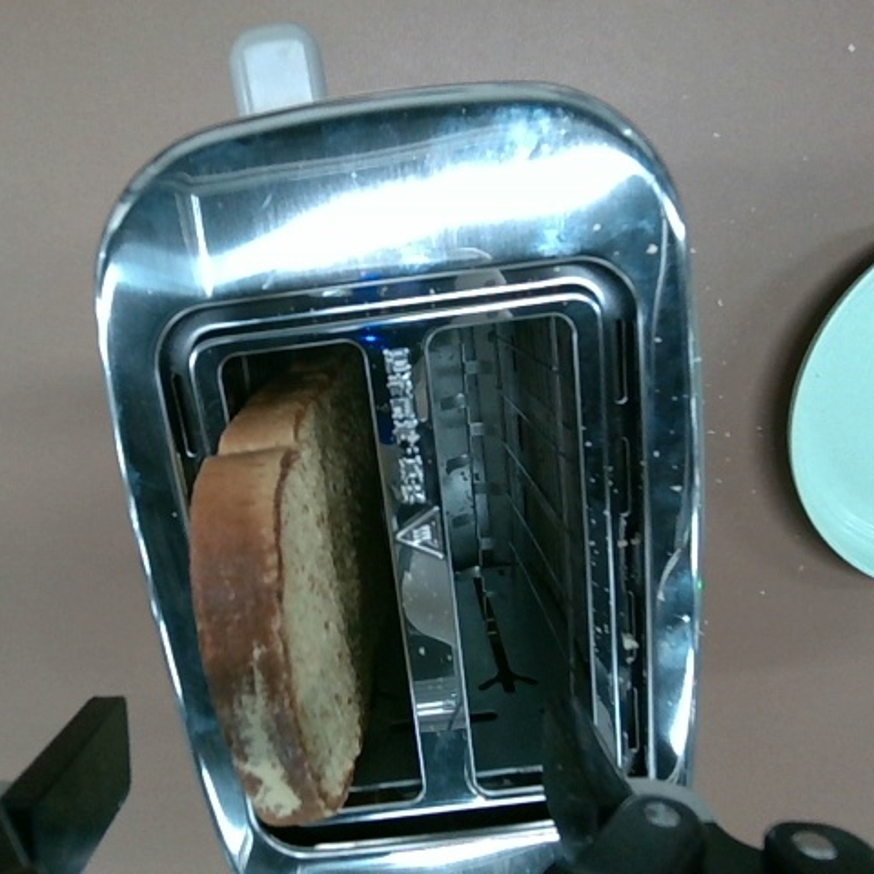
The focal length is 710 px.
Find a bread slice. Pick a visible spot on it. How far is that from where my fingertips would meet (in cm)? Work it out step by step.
Where the fingertips would meet: pixel (338, 711), depth ~ 16.4 cm
Bread slice: pixel (295, 583), depth ~ 15.9 cm
Ahead = object depth - fingertip depth = 15.9 - 16.4 = -0.5 cm
Right of the fingertips ~ -0.9 cm
Down from the fingertips ~ -3.1 cm
Distance = sqrt(ahead**2 + right**2 + down**2) = sqrt((-0.5)**2 + (-0.9)**2 + (-3.1)**2) = 3.3 cm
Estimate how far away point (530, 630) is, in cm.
25.2
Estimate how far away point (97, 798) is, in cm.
13.4
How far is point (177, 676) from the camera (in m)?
0.197
